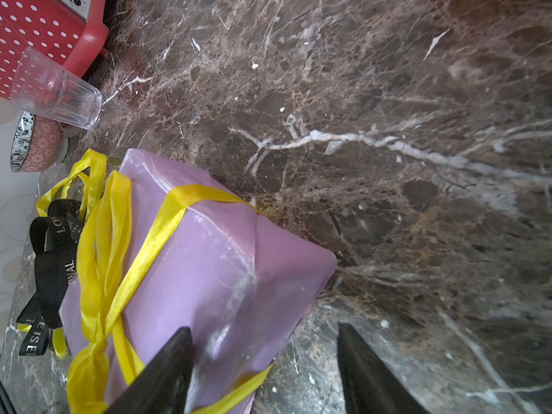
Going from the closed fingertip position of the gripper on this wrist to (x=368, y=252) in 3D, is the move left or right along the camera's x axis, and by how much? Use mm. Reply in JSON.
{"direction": "right", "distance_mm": 59}

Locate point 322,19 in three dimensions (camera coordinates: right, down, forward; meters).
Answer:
(0.036, -0.137, 0.182)

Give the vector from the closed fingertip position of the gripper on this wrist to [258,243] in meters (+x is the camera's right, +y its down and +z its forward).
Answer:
(-0.003, -0.036, 0.001)

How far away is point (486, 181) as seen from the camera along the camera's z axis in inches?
4.75

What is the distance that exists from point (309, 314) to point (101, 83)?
1.568ft

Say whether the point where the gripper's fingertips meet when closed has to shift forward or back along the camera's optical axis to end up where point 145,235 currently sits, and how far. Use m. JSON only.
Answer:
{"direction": "forward", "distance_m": 0.028}

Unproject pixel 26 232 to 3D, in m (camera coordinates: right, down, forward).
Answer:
(-0.587, 0.056, 0.513)

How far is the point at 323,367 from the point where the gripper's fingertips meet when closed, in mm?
72

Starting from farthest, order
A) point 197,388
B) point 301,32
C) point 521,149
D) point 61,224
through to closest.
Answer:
point 61,224 > point 301,32 > point 521,149 > point 197,388

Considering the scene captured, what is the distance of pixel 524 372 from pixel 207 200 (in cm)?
15.8

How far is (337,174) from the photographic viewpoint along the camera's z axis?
6.23 inches

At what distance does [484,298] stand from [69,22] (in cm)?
55.0

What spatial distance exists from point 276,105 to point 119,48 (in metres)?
0.352

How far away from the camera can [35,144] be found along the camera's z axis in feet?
1.170

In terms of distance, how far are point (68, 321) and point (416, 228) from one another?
0.752 feet

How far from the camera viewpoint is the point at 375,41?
0.521 ft

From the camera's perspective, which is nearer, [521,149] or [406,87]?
[521,149]

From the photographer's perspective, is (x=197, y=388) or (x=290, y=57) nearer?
(x=197, y=388)

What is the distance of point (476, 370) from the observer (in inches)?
4.42

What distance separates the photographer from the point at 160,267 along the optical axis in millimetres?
114

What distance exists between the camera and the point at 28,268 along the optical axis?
435mm

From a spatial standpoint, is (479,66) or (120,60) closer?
(479,66)

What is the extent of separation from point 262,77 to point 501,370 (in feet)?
0.747

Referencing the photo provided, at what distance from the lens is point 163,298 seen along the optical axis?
0.109m

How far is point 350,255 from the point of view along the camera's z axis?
146 millimetres

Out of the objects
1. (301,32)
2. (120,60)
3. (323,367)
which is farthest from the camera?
(120,60)

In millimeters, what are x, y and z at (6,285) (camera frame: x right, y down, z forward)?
(-607, 164, 490)
